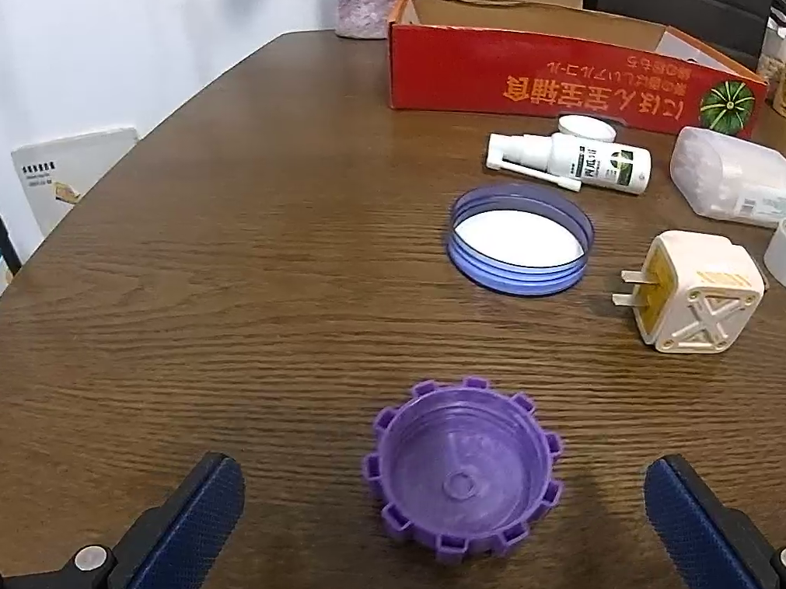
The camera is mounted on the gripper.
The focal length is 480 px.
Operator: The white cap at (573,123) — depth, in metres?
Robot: about 0.306 m
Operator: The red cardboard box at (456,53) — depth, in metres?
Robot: about 0.309 m
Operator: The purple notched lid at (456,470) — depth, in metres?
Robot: about 0.135 m
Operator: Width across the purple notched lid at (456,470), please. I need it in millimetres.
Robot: about 51 mm
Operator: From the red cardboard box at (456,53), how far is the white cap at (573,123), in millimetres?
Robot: about 98 mm
